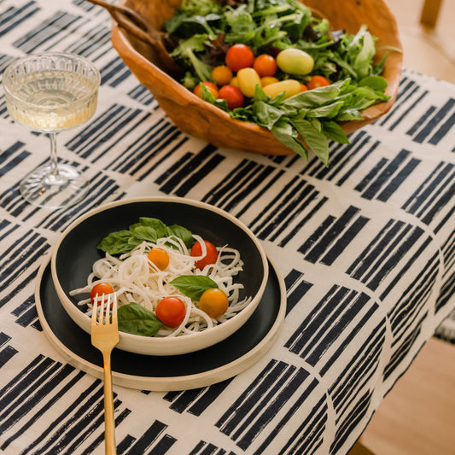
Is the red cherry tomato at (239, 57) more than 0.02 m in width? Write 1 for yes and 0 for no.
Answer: 1
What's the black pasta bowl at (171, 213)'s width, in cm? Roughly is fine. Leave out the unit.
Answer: 21
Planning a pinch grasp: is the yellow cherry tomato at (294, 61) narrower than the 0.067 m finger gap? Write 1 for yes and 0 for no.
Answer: 1
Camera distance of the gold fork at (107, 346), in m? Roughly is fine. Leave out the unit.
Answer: 0.82
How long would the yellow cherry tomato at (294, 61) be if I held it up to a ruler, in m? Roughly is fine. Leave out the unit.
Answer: 0.04
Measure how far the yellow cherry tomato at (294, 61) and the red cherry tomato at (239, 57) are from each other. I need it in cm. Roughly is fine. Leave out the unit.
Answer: 6
